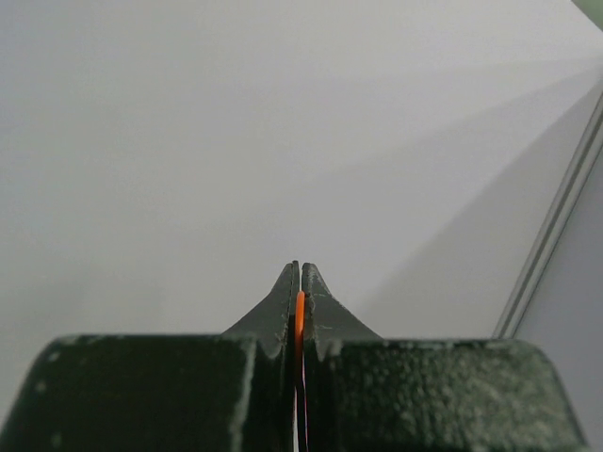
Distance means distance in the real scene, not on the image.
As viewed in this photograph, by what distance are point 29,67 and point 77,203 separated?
10.7cm

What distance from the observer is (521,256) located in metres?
0.700

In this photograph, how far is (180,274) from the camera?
37.5 cm

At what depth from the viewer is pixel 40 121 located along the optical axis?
281 millimetres

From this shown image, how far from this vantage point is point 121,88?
0.985ft

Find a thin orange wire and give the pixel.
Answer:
[300, 315]

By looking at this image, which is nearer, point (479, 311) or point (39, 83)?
point (39, 83)

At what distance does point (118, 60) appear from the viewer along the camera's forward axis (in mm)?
293

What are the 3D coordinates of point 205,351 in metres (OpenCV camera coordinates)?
(-0.009, 0.011, 0.033)

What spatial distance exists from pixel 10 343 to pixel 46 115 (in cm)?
20.1

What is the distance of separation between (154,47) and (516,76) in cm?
49.6

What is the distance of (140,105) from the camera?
311 millimetres

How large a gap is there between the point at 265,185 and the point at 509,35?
1.322 feet

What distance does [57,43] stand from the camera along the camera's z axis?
0.891ft

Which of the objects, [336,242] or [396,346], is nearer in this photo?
[396,346]

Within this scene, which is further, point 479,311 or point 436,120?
point 479,311

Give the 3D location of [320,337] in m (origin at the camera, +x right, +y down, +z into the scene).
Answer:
(0.003, 0.022, 0.075)

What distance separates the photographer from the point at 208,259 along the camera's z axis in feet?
1.264
